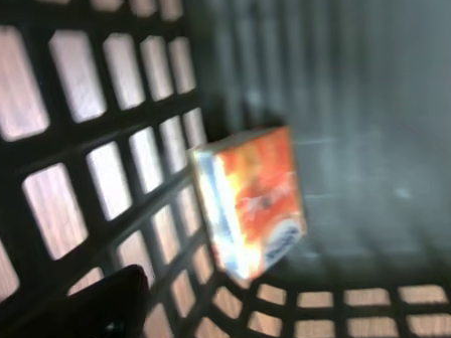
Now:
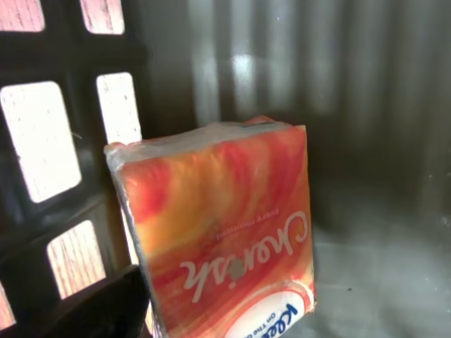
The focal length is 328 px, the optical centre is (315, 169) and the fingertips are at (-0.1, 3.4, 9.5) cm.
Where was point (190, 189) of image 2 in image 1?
[244, 160]
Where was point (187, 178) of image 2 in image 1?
[242, 155]
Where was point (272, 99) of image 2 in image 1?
[270, 114]
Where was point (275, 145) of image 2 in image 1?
[276, 136]
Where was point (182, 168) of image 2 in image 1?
[240, 150]
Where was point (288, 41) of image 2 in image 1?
[278, 82]
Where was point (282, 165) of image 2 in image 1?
[277, 148]
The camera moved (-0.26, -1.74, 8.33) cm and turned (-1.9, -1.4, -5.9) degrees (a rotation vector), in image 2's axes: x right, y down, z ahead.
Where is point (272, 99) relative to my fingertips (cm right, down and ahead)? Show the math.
Match in image 1: (270, 114)
Lens distortion: small, but the shift is too small to rely on once the turn is undone
Estimated depth ≈ 11.2 cm
Right of the camera = (x − centre x) × depth / focal length = (272 − 315) × 11.2 / 328 = -1.5 cm
Down from the camera = (y − centre y) × depth / focal length = (99 − 169) × 11.2 / 328 = -2.4 cm
Offset = (right, down, depth) − fingertips = (-1.5, -2.4, 11.2) − (-0.1, 3.4, 9.5) = (-1.4, -5.8, 1.7) cm
Between the fingers? no
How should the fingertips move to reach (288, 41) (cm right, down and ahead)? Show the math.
Match in image 1: (278, 82)
Lens distortion: small
Corrected for the turn = (278, 82) rotated by (1.9, 1.4, 5.9) degrees = (296, 67)
Shift in y = 67 − 41 = 26 px
Pixels from centre = 67 − 169 = -102 px
Depth = (focal length × move down − pixels from centre × move ahead) / shift = (328 × (-1.74) − (-102) × 8.33) / 26 = (-570.72 − (-849.66)) / 26 = 278.94 / 26 = 10.7 cm
Right of the camera = (x − centre x) × depth / focal length = (288 − 315) × 10.7 / 328 = -0.9 cm
Down from the camera = (y − centre y) × depth / focal length = (41 − 169) × 10.7 / 328 = -4.2 cm
Offset = (right, down, depth) − fingertips = (-0.9, -4.2, 10.7) − (-0.1, 3.4, 9.5) = (-0.8, -7.6, 1.2) cm
Between the fingers? no
